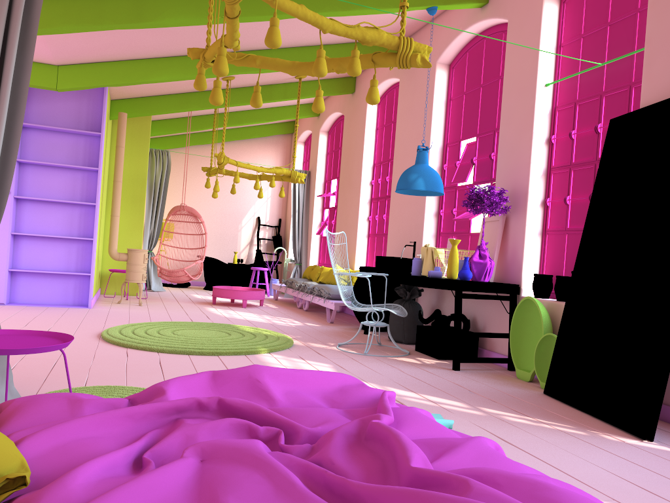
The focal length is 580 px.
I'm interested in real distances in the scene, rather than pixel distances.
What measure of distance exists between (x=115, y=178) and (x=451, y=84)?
4941mm

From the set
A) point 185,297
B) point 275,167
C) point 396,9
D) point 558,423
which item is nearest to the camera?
point 558,423

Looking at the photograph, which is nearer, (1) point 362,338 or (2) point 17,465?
(2) point 17,465

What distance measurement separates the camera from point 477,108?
6836mm

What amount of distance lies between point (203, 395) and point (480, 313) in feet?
14.6

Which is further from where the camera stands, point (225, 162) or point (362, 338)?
point (225, 162)

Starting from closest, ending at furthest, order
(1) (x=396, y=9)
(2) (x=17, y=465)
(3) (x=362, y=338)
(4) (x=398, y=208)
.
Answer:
(2) (x=17, y=465), (1) (x=396, y=9), (3) (x=362, y=338), (4) (x=398, y=208)

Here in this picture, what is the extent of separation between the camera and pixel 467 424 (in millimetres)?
3494

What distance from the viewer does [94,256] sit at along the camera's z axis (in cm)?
778

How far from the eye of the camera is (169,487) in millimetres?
1352

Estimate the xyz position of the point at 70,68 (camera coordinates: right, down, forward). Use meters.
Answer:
(-3.12, -2.24, 6.86)

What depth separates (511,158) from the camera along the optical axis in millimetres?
5794

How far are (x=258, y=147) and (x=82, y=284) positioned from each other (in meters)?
6.91

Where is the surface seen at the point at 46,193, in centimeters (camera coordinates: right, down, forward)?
(-386, -86, 775)

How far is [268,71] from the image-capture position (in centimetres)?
773

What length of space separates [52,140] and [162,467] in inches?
295

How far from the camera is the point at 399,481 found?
146 cm

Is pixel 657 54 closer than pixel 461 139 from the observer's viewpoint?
Yes

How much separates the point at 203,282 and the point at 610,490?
38.7 feet

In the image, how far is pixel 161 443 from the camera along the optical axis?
5.31 ft

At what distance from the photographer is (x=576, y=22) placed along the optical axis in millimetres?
5368

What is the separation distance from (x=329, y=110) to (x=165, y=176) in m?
3.49

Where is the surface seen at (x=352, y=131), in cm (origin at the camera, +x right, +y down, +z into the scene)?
(32, -222, 1016)
